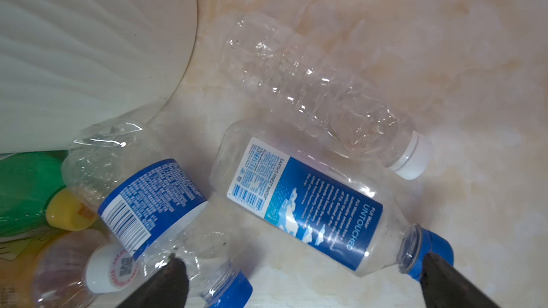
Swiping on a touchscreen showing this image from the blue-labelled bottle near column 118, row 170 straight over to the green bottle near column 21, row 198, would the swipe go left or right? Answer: left
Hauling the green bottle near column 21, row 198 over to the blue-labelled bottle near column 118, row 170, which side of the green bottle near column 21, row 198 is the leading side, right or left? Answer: right
